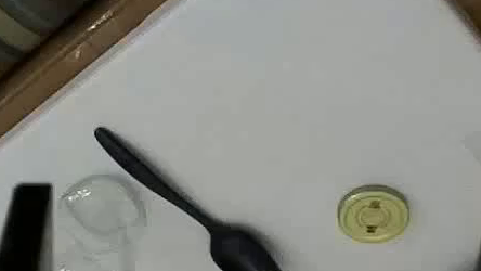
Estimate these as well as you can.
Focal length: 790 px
will need to grip the gold metal lid, how wide is it
A rough figure will do.
~67 mm.
